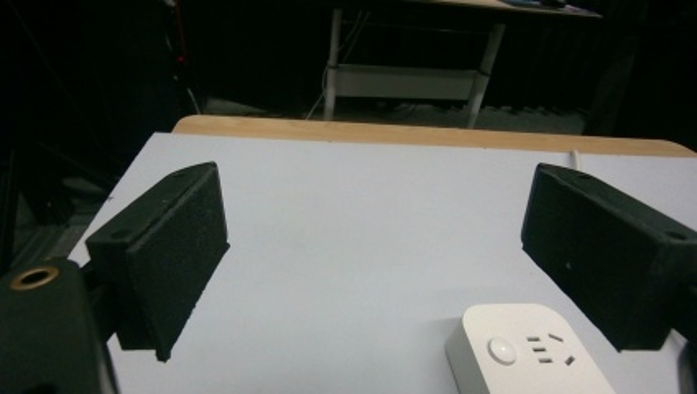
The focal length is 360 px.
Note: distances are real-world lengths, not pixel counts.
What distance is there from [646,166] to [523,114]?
2261 millimetres

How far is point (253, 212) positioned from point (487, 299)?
0.203 m

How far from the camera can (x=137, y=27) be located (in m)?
1.134

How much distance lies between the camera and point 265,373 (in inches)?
7.91

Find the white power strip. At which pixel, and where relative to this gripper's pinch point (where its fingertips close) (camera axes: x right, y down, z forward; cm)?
[535,352], offset (9.4, 8.4, 8.6)

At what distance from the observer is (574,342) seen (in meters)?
0.205

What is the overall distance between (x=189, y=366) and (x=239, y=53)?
178.8 cm

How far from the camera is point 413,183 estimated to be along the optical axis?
0.386 metres

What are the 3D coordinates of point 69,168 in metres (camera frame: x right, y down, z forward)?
(-0.947, -0.099, 1.201)

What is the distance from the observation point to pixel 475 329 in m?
0.206

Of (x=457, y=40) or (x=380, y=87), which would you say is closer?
(x=380, y=87)

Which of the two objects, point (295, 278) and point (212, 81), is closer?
point (295, 278)

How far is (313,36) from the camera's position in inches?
67.66

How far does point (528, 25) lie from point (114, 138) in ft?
4.677

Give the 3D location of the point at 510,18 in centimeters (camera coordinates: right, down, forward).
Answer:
(49.2, -54.4, 107.8)

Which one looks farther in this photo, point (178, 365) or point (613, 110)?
point (613, 110)

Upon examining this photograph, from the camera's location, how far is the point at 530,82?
2.406 m

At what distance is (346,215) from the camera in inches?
12.87

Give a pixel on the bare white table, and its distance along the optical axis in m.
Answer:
(362,204), 0.344 m
